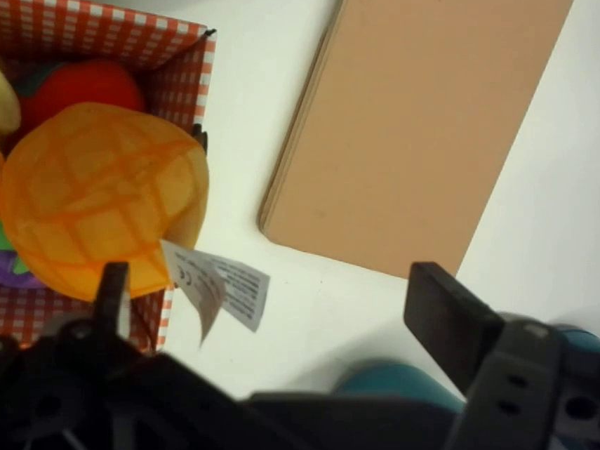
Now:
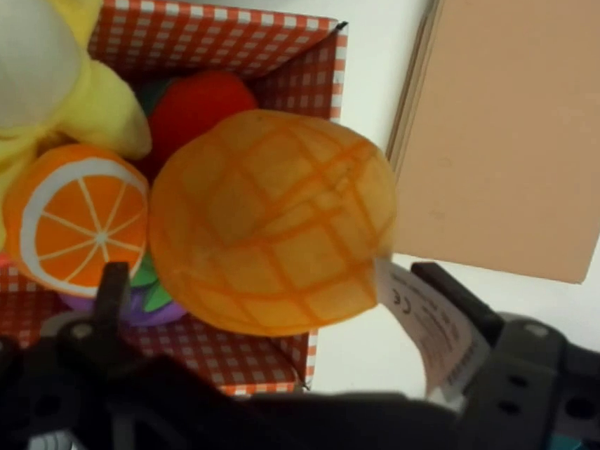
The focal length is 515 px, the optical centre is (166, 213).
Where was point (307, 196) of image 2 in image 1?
[108, 183]
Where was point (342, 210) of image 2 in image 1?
[137, 197]
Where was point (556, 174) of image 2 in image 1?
[433, 188]
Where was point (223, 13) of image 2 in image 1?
[98, 9]
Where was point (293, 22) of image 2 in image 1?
[165, 24]
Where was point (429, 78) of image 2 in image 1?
[322, 88]
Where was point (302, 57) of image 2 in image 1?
[182, 57]
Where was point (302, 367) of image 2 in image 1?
[155, 337]
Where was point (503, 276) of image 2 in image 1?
[381, 277]
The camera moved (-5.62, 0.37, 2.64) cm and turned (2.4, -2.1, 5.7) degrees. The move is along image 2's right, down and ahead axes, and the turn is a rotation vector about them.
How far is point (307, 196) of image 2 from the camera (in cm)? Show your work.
In image 1: (108, 183)
Lens distortion: small
Without the rotation = (108, 183) rotated by (-2.4, 2.1, -5.7) degrees = (125, 210)
Shift in x = 125 - 307 = -182 px
Pixels from centre = 125 - 166 = -41 px
Depth = (focal length · move right - pixels from centre · move ahead) / shift = (515 · (-5.62) - (-41) · 2.64) / (-182) = (-2894.3 - (-108.24)) / (-182) = -2786.06 / (-182) = 15.3 cm
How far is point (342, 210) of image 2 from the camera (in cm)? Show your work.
In image 1: (137, 197)
Lens distortion: small
Without the rotation = (137, 197) rotated by (-2.4, 2.1, -5.7) degrees = (156, 221)
Shift in x = 156 - 342 = -186 px
Pixels from centre = 156 - 166 = -10 px
Depth = (focal length · move right - pixels from centre · move ahead) / shift = (515 · (-5.62) - (-10) · 2.64) / (-186) = (-2894.3 - (-26.4)) / (-186) = -2867.9 / (-186) = 15.4 cm
